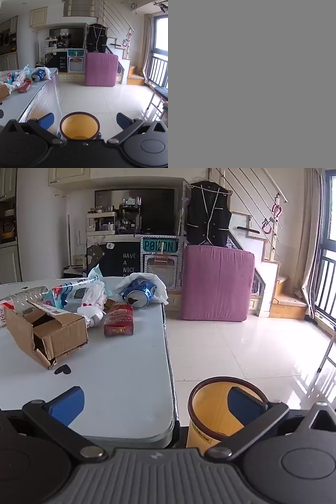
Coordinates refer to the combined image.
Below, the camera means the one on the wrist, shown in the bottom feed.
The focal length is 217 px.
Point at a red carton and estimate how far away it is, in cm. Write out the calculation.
Position in the image: (118, 319)
Edge pixels: (105, 320), (132, 319)
Size in the image = √((132 - 105)² + (320 - 319)²) = 27 px
Real size ≈ 5.2 cm
Depth = focal length · real size / size in the image = 217 · 5.2 / 27 = 41.8 cm
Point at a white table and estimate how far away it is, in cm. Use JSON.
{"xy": [112, 388], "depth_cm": 26.7}
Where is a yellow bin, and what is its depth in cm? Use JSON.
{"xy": [210, 416], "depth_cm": 71.6}
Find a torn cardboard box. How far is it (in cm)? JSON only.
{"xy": [48, 334], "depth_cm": 27.0}
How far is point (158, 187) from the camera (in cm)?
209.9
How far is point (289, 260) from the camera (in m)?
2.451
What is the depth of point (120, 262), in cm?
218.6
